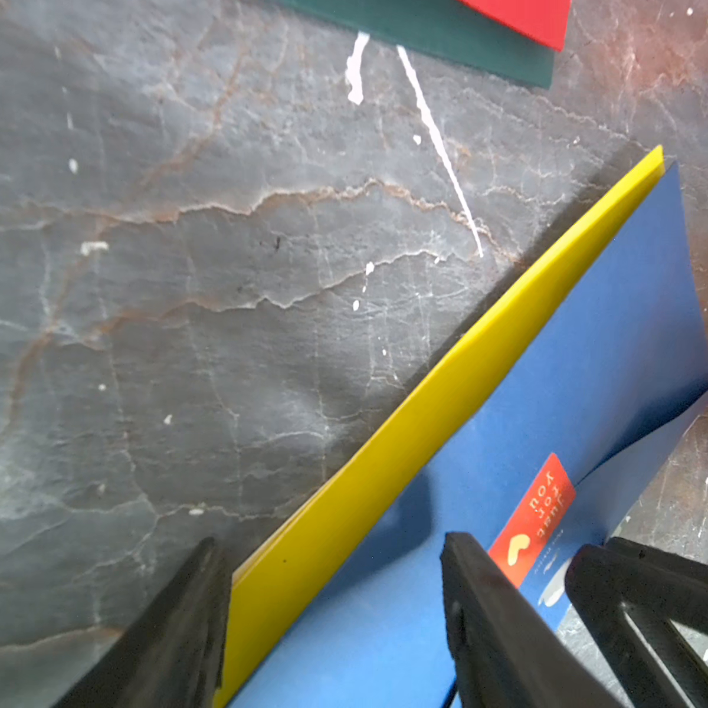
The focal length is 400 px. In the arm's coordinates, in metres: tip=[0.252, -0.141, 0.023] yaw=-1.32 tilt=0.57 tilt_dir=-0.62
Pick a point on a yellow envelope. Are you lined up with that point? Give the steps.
Yellow envelope: pixel (294, 564)
Where the gripper would land: (316, 538)
Gap right in the image ≈ -0.006 m
Gap up in the image ≈ -0.004 m
Image right, in the arm's axes = (cos(yaw), sin(yaw)) = (cos(-1.32), sin(-1.32)) = (0.248, -0.969)
Image up, in the arm's axes = (-sin(yaw), cos(yaw)) = (0.969, 0.248)
Move = gap right × image right + gap up × image up = -0.006 × (0.248, -0.969) + (-0.004) × (0.969, 0.248) = (-0.005, 0.005) m
Goal = tip + move = (0.252, -0.141) + (-0.005, 0.005) = (0.247, -0.136) m
Distance to move = √((-0.005)² + 0.005²) = 0.007 m
Lined up (within 0.02 m)? 0.007 < 0.02, so yes
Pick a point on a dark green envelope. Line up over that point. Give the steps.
Dark green envelope: pixel (439, 28)
Where the gripper would land: (316, 538)
Gap right in the image ≈ 0.035 m
Gap up in the image ≈ 0.126 m
Image right, in the arm's axes = (cos(yaw), sin(yaw)) = (cos(-1.32), sin(-1.32)) = (0.248, -0.969)
Image up, in the arm's axes = (-sin(yaw), cos(yaw)) = (0.969, 0.248)
Move = gap right × image right + gap up × image up = 0.035 × (0.248, -0.969) + 0.126 × (0.969, 0.248) = (0.131, -0.003) m
Goal = tip + move = (0.252, -0.141) + (0.131, -0.003) = (0.383, -0.144) m
Distance to move = √(0.131² + (-0.003)²) = 0.131 m
Lined up before the move (within 0.02 m)? 0.131 ≥ 0.02, so no
